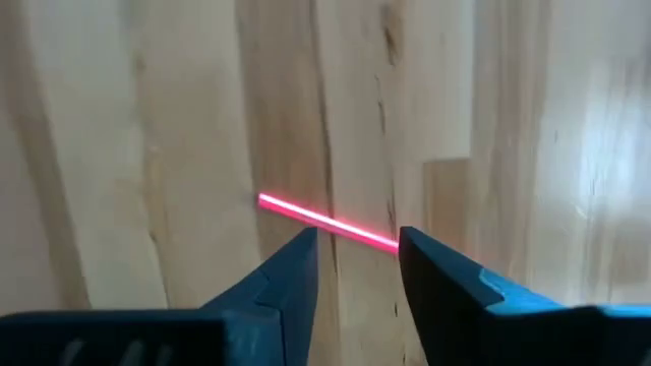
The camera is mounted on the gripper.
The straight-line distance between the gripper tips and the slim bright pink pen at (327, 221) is 86 mm.
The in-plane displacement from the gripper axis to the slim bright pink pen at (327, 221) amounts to 14 mm left and 33 mm down.
